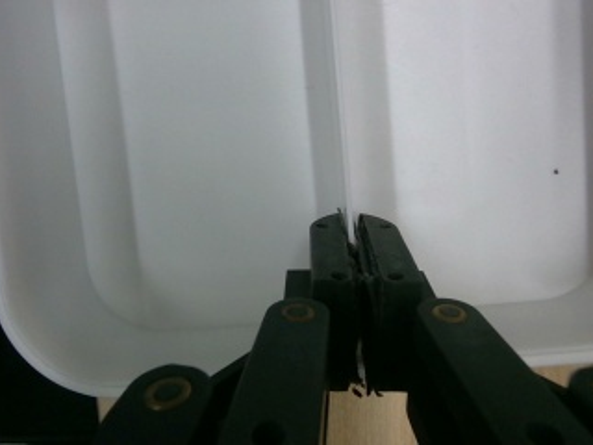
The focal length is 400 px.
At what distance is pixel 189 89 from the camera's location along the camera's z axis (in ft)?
0.511

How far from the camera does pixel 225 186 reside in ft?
0.531

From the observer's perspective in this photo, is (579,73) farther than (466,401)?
Yes

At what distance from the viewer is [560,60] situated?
0.144m

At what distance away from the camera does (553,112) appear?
0.148 m

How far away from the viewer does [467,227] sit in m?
0.156

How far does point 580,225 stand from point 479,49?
80mm

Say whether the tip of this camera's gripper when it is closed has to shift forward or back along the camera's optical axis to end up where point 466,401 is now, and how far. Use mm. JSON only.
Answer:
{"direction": "back", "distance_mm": 59}

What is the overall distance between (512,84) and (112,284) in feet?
0.573

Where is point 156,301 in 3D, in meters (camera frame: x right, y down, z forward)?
(-0.056, 0.032, 0.166)

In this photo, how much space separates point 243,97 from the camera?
0.155 meters

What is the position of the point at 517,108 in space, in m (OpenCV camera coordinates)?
(0.084, -0.043, 0.148)

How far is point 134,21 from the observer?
0.150m

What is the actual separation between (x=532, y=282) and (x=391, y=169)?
73 mm

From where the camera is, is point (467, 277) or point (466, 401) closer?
point (466, 401)

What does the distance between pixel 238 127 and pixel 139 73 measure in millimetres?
42

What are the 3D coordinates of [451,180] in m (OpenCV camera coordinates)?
(0.060, -0.016, 0.154)

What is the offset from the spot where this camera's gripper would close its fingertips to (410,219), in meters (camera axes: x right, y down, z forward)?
(0.030, -0.008, 0.045)

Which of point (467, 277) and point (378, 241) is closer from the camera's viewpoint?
point (378, 241)

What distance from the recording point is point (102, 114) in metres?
0.158

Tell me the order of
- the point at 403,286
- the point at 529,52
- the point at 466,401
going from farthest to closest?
the point at 529,52 → the point at 403,286 → the point at 466,401

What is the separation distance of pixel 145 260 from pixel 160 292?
0.014 meters

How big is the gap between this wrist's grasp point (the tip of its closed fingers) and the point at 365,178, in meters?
0.051

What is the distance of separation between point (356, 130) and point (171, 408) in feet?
0.401

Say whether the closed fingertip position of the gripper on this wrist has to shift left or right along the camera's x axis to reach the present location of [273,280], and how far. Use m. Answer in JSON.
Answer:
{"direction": "left", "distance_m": 0.023}

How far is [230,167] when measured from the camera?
0.527ft

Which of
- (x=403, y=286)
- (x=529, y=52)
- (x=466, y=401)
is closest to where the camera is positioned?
(x=466, y=401)
